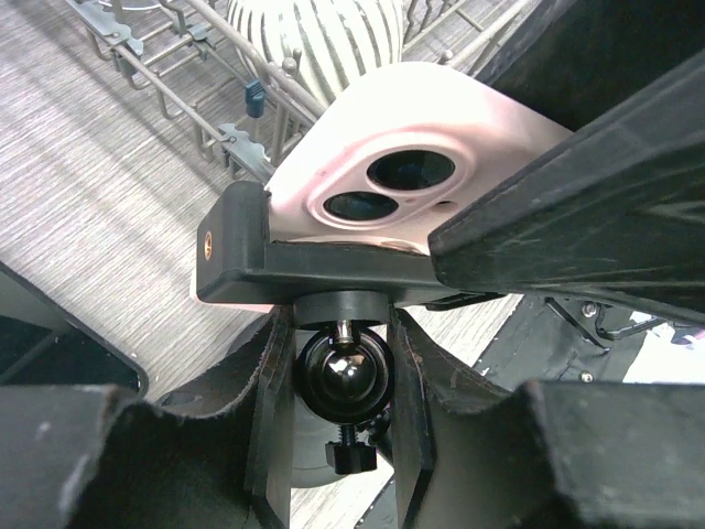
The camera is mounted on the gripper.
[request] What is the distance between the camera and the spot at x=571, y=51?
[reply] 7.4 centimetres.
[request] From the camera, how far is the spot at x=551, y=166?
[reply] 6.2 centimetres.
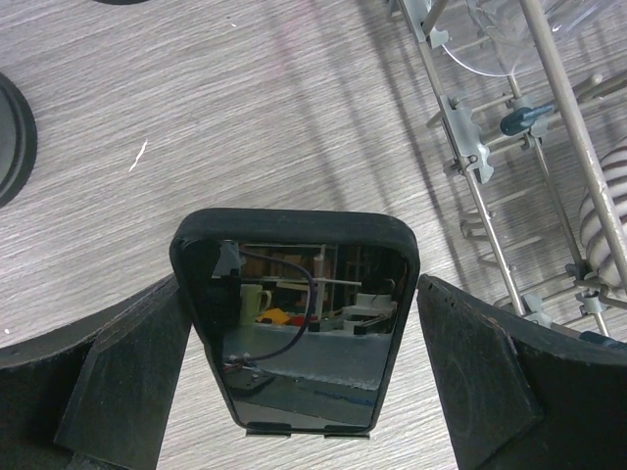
[request] What is the distance between the camera and the spot at x=200, y=109?
[reply] 26.8 centimetres.
[request] From the camera, how far is the spot at x=494, y=292?
[reply] 27.2 centimetres.
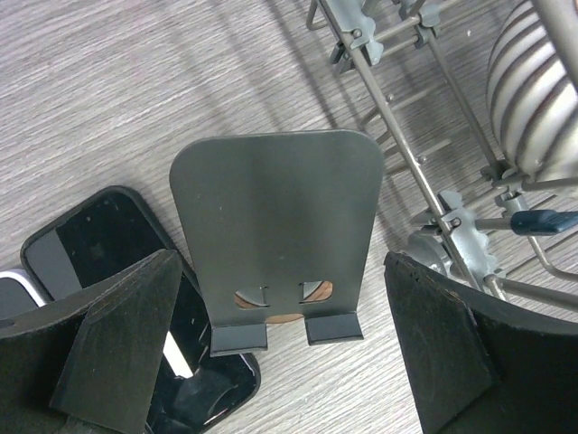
[request] What is the distance between the camera and the spot at x=172, y=132?
[reply] 21.6 centimetres.
[request] From the camera, how far is the spot at x=519, y=117?
[reply] 14.0 centimetres.
